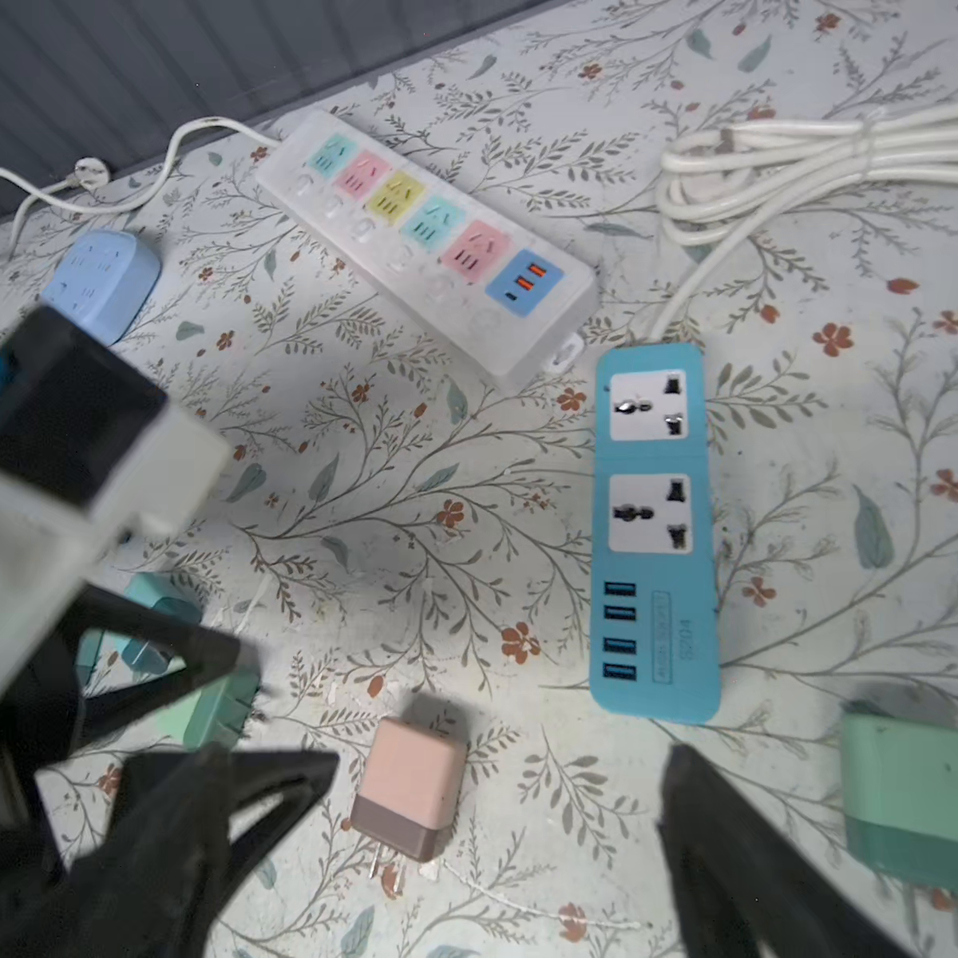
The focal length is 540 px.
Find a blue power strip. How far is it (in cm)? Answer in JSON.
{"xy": [653, 527], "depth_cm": 23.3}
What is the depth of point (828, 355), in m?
0.26
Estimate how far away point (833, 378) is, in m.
0.26
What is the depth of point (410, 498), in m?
0.32
